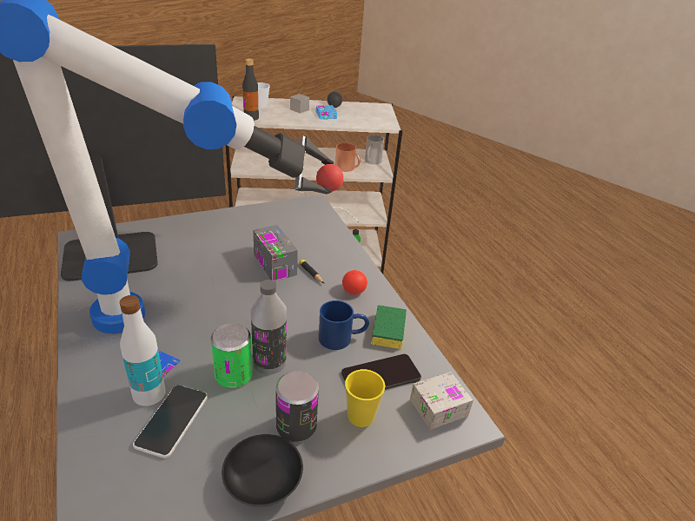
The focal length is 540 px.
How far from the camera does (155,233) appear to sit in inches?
57.91

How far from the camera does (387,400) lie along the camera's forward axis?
1.059 meters

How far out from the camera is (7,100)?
109.3 cm

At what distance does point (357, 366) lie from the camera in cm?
111.7

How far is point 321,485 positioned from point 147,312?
0.574 m

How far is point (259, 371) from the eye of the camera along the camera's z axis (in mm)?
1094

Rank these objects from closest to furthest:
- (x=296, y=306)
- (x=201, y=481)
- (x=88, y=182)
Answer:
(x=201, y=481), (x=88, y=182), (x=296, y=306)

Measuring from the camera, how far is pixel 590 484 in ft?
6.524

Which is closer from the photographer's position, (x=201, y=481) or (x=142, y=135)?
(x=201, y=481)

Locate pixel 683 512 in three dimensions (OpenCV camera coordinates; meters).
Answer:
(1.192, 0.896, 1.921)

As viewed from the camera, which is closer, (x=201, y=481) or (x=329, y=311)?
(x=201, y=481)

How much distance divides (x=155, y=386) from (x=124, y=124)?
58.5 centimetres

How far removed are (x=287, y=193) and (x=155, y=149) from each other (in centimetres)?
140.3

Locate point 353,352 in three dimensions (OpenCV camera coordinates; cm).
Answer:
(1.2, 19.8, 115.7)

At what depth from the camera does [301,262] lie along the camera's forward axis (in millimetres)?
1387

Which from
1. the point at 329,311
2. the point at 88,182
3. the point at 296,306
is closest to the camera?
the point at 88,182

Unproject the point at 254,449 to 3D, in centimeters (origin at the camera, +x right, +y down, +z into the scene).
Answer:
(-16.0, 32.7, 93.7)

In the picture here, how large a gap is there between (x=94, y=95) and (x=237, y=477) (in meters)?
0.826

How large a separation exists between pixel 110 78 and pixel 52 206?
20.93 inches

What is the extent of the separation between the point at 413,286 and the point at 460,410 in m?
1.864

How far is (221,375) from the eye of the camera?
103.5 centimetres

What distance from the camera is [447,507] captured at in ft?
6.154
